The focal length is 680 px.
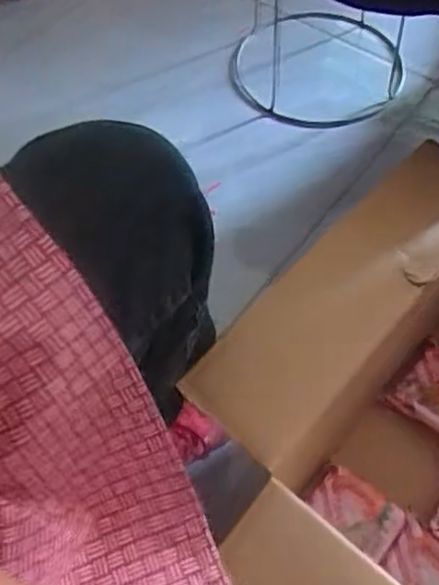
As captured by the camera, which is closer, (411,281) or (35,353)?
(35,353)

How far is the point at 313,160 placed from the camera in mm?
1016

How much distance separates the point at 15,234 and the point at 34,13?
1054mm

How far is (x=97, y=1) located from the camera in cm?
128.7

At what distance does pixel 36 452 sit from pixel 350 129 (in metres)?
0.78

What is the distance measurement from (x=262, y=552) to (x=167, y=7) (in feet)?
3.47

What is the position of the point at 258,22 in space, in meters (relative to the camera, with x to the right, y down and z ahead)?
(0.068, -0.477, 1.167)

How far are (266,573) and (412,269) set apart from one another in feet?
0.96

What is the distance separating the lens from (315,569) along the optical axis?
1.567 ft

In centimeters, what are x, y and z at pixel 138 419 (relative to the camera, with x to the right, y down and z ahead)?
(-5.1, 8.1, 44.0)

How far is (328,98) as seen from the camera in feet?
3.52

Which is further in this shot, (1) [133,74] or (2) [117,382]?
(1) [133,74]

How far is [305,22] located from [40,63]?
1.568 ft

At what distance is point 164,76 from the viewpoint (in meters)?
1.13

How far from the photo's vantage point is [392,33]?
1.13 metres

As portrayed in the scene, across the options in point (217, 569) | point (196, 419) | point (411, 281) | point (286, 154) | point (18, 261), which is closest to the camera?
point (18, 261)

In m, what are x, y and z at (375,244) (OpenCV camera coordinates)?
(0.154, -0.048, 0.657)

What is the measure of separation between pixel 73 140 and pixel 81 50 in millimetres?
881

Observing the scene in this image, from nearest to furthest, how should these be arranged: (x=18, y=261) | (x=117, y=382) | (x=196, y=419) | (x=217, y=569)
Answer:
(x=18, y=261), (x=117, y=382), (x=217, y=569), (x=196, y=419)

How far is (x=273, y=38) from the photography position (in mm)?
1144

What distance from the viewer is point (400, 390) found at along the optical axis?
74.1 cm

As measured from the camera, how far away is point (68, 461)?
433 mm

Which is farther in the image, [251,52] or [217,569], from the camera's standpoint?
[251,52]
